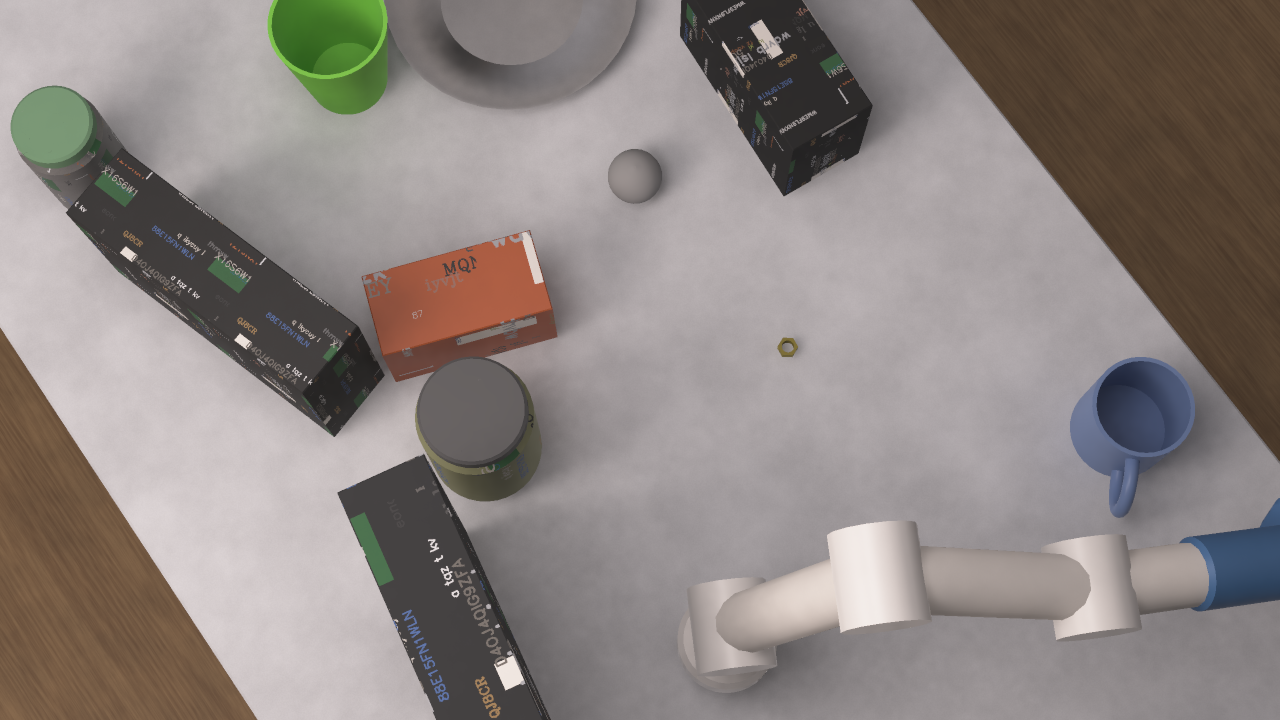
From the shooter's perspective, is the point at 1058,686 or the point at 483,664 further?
the point at 1058,686

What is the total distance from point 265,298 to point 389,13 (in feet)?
0.949

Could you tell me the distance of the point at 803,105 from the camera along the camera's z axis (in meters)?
1.434

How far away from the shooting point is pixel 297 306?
1359 mm

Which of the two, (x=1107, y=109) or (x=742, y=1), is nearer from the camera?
(x=742, y=1)

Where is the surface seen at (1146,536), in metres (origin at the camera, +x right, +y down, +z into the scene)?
(0.359, 0.125, 1.464)

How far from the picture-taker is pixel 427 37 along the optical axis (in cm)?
154.4

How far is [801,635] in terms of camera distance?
4.117ft

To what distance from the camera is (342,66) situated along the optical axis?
1546 millimetres

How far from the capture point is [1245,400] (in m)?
2.344

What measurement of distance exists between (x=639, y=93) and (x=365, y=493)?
48.1 cm

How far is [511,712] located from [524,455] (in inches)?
10.61

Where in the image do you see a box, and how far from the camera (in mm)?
(460, 305), 1423 mm

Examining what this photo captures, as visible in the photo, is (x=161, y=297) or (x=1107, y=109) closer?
(x=161, y=297)

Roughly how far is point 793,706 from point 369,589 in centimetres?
30.9

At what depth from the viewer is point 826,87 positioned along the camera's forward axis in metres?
1.437

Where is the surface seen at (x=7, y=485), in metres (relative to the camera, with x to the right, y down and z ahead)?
(-0.713, 0.141, 2.326)

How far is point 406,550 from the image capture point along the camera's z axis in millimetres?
1175
